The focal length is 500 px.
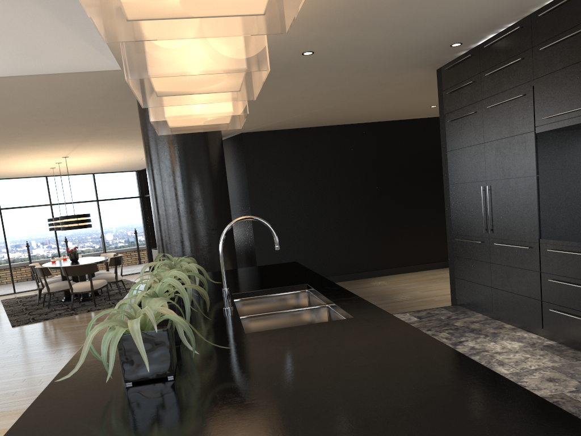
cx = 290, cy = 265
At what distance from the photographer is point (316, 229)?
8784 mm

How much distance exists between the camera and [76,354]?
1.81 meters

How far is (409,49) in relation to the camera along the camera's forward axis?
440cm

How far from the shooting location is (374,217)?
8942 millimetres

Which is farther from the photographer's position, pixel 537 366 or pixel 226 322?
pixel 537 366

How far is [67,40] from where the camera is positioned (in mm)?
4010

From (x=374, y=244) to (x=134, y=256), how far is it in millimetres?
7264

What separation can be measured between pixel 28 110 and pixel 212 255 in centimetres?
254

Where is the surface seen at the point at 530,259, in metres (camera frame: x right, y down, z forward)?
(1.97, -0.05, 4.10)

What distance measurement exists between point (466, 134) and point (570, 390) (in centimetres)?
271

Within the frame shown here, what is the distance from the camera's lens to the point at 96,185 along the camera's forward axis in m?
12.8

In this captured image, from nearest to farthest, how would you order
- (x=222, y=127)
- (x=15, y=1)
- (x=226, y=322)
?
(x=226, y=322), (x=222, y=127), (x=15, y=1)

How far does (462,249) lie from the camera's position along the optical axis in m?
5.17

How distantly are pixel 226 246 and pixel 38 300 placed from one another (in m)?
6.73

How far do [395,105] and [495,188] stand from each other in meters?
3.26

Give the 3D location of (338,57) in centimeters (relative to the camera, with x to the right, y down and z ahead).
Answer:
(42, -184, 441)

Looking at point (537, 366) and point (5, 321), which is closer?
point (537, 366)

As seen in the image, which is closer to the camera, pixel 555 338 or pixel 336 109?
pixel 555 338

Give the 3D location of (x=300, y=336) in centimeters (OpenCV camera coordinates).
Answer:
(3, 25, 173)

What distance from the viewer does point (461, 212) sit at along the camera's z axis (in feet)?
16.7

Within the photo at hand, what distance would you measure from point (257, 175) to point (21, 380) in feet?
15.9

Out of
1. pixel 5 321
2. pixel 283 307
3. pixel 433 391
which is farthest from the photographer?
pixel 5 321

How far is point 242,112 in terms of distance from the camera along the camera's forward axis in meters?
2.82
